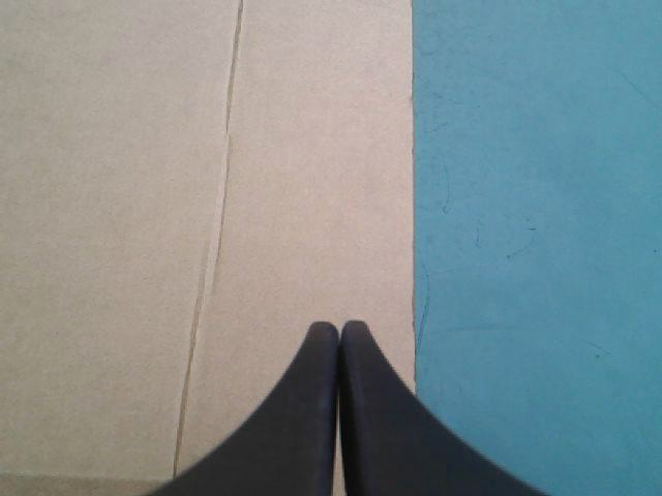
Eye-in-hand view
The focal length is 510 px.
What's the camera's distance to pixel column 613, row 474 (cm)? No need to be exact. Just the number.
21
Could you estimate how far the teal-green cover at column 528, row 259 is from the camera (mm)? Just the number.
246
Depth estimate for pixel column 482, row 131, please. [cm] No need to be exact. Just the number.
27
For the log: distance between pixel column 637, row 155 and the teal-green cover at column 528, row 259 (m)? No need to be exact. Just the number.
0.08
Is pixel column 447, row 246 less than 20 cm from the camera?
no
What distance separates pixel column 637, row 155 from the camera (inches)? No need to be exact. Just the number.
10
